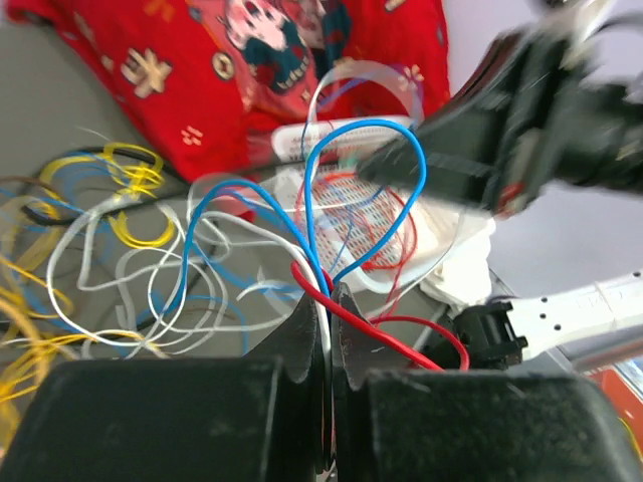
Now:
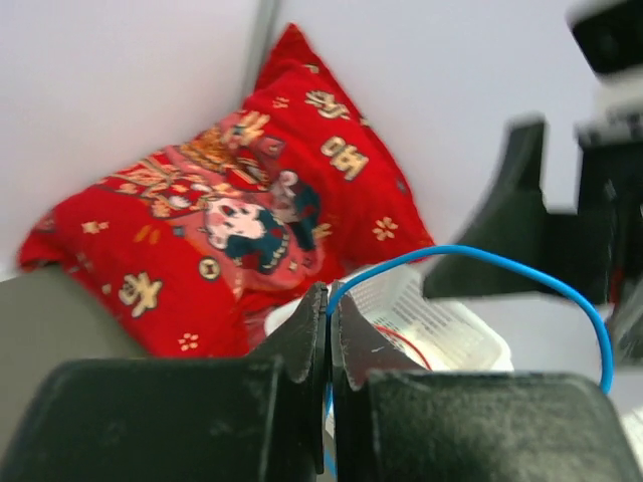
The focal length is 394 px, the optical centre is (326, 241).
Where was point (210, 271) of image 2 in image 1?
[224, 69]
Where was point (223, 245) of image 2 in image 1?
[242, 45]
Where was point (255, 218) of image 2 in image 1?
[279, 27]
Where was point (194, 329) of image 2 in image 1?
[199, 126]
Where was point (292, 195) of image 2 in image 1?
[323, 13]
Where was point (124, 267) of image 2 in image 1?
[130, 39]
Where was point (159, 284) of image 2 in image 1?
[168, 68]
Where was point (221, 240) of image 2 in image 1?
[240, 39]
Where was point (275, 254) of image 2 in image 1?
[292, 75]
